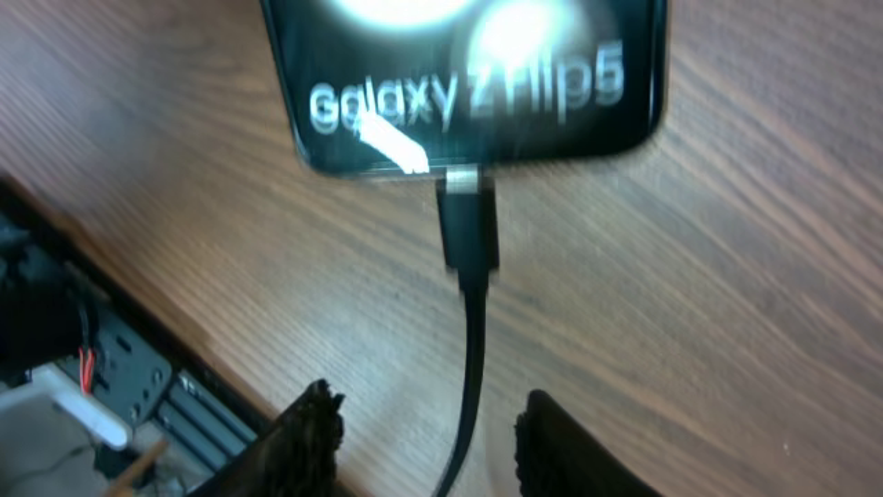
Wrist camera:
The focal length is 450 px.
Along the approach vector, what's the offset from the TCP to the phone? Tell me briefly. The phone: 0.009 metres.
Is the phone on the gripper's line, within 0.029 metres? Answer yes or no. no
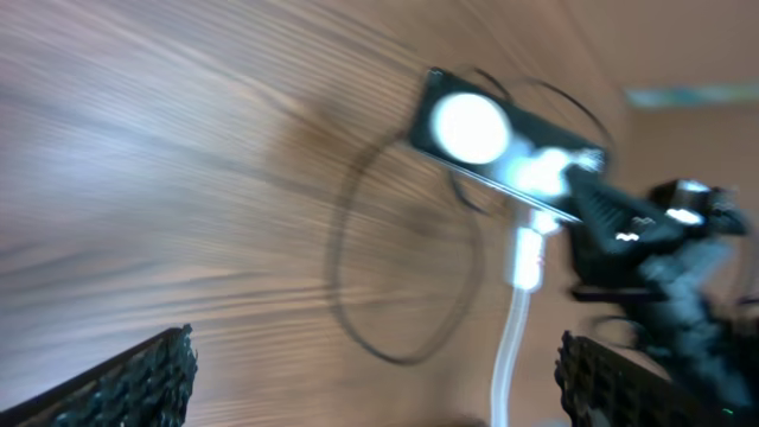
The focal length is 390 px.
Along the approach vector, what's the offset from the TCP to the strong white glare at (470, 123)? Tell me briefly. The strong white glare at (470, 123): 0.217 metres.
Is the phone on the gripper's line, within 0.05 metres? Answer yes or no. no
